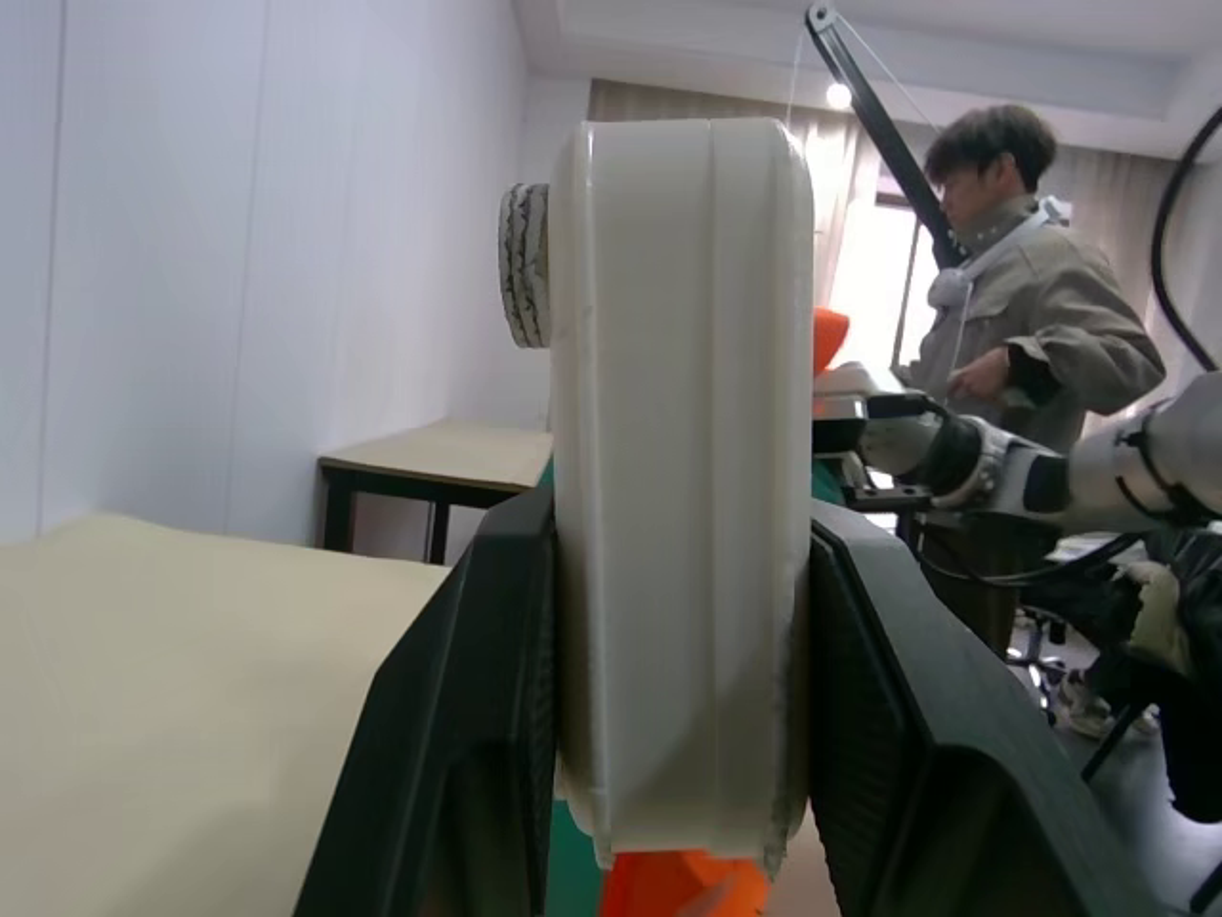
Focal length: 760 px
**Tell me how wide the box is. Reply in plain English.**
Somewhere near 2.5 cm.

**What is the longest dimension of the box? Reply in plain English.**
7.4 cm.

